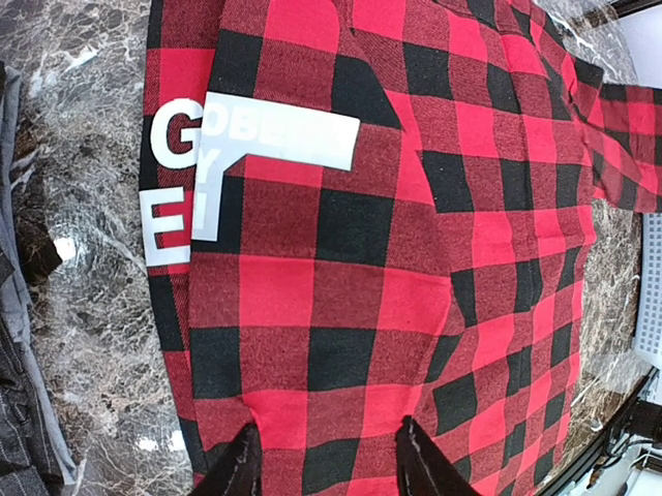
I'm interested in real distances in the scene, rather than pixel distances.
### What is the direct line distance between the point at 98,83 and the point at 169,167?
Roughly 66 millimeters

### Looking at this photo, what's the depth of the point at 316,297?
Roughly 182 millimeters

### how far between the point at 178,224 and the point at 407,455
Roughly 133 millimeters

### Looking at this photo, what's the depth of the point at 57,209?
Roughly 142 millimeters

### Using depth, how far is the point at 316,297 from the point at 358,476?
Roughly 130 millimeters

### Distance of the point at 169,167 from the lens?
Roughly 154 millimeters

